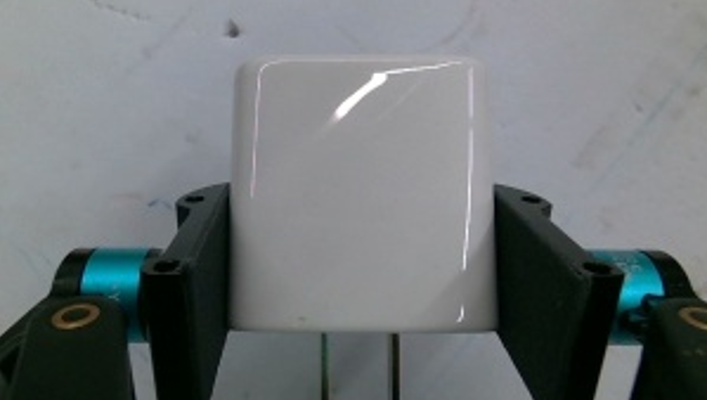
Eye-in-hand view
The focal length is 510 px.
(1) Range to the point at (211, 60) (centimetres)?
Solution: ~15.7 centimetres
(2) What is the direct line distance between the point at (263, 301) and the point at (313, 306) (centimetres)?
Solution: ~0.9 centimetres
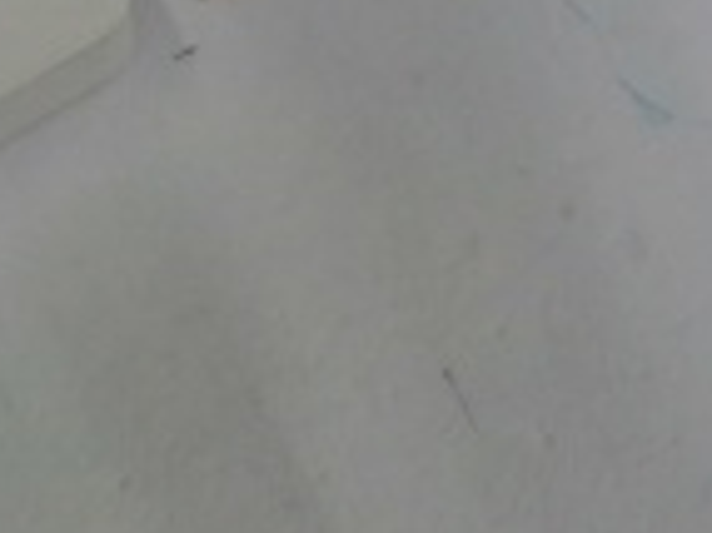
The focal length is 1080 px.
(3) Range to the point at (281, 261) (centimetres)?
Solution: ~22.0 centimetres
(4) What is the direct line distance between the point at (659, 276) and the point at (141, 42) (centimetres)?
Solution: ~11.7 centimetres
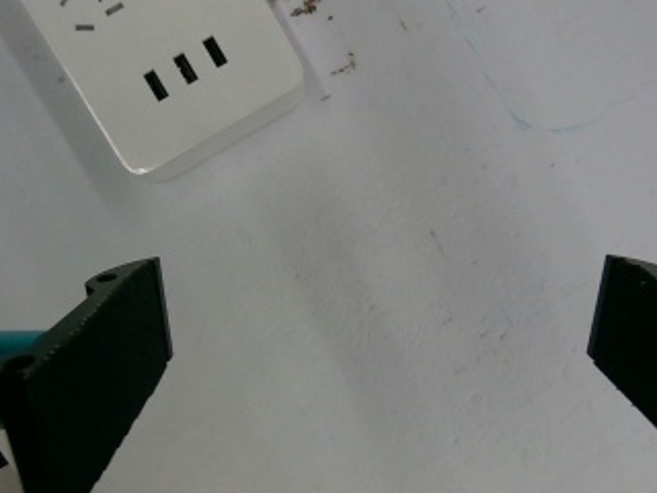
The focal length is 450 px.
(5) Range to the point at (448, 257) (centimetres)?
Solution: ~22.1 centimetres
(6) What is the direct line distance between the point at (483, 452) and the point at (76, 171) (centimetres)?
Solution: ~24.4 centimetres
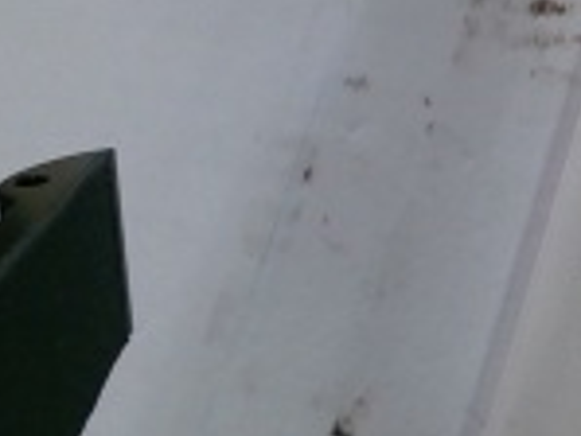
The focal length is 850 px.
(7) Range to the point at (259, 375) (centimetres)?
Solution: ~24.4 centimetres
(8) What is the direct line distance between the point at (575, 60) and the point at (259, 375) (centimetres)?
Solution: ~12.8 centimetres
